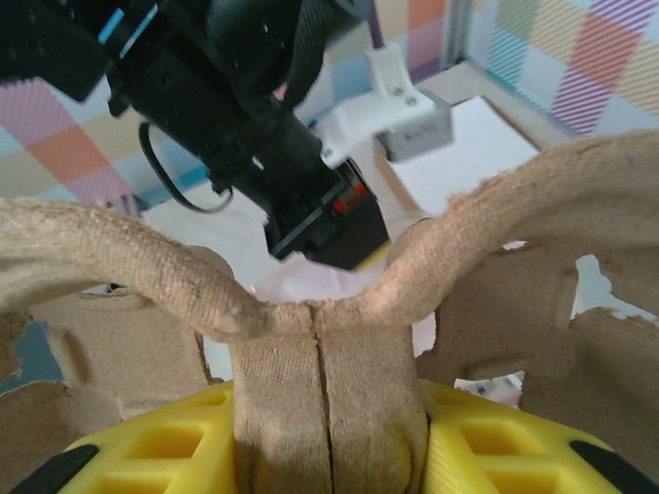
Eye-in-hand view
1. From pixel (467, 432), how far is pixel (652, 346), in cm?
Around 5.5 centimeters
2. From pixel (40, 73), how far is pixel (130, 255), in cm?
Around 15.9 centimeters
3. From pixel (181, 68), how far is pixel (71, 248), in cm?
Around 15.2 centimeters
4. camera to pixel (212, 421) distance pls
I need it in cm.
Around 7.0 centimeters
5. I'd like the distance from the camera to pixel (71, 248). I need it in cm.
Around 6.0 centimeters
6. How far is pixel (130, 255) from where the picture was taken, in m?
Around 0.060 meters
